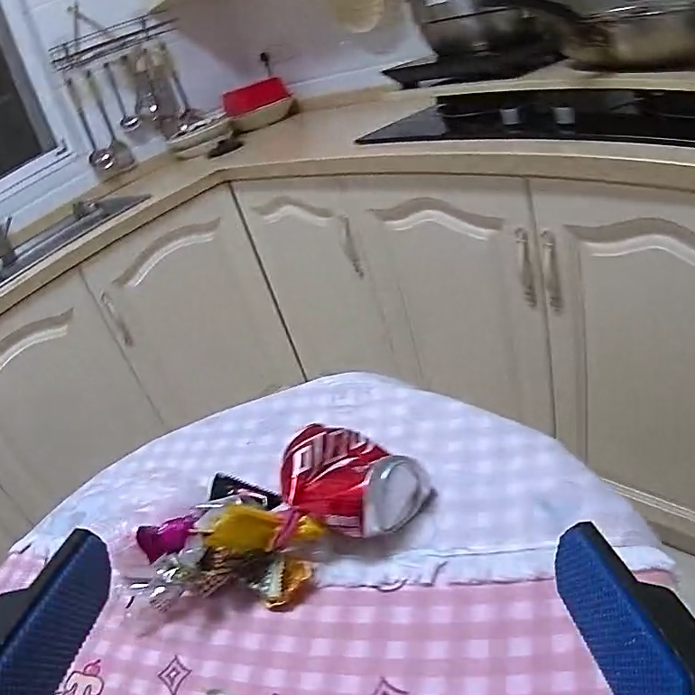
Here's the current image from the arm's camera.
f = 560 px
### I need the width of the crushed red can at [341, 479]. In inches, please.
My estimate is 4.0 inches.

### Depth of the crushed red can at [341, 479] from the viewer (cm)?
The depth is 36.2 centimetres.

